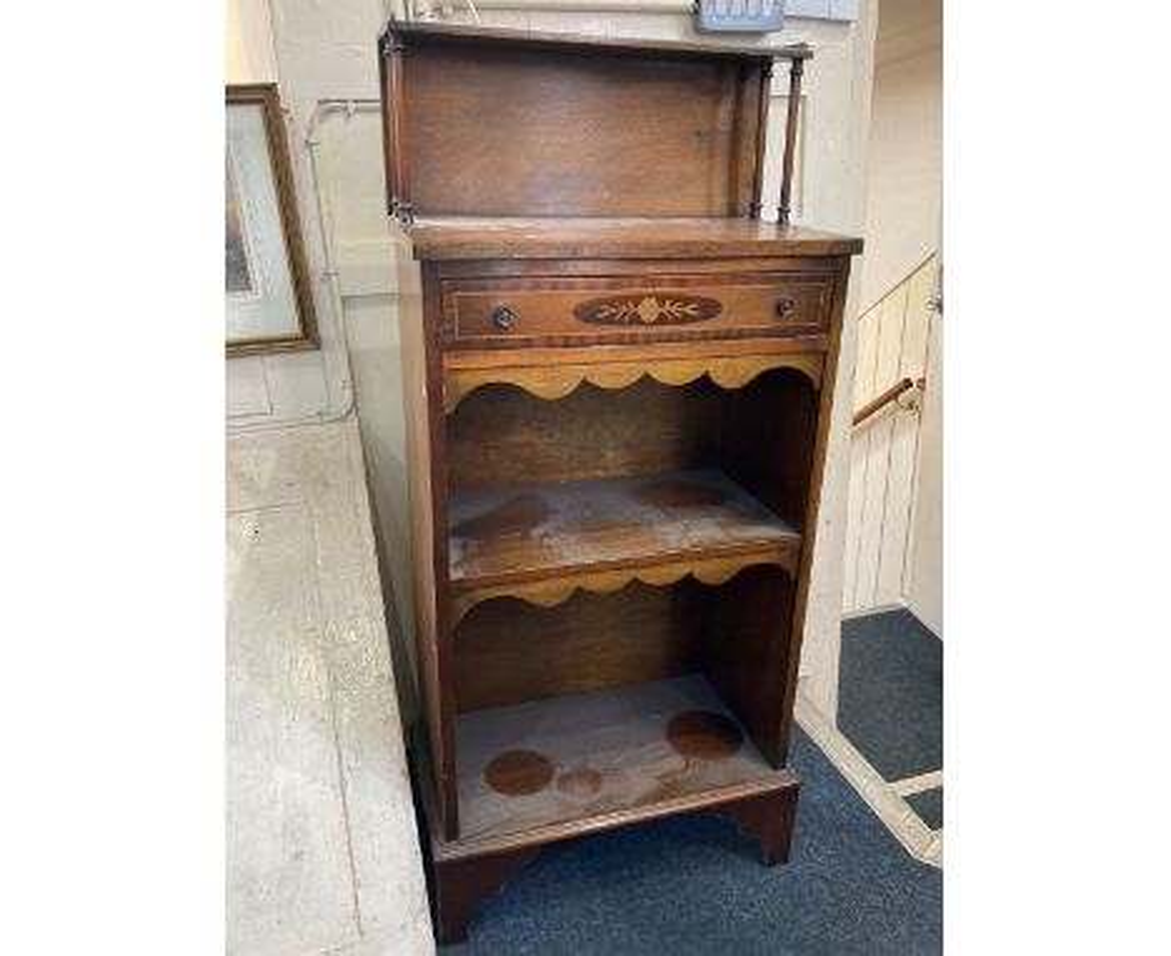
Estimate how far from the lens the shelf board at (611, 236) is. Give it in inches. about 48.4 inches
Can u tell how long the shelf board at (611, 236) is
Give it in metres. about 0.516 metres
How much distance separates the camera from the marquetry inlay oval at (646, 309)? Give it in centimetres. about 123.9 centimetres
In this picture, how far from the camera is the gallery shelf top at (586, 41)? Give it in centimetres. about 134.4 centimetres
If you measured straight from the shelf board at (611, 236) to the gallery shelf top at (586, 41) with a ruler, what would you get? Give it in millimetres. about 297 millimetres
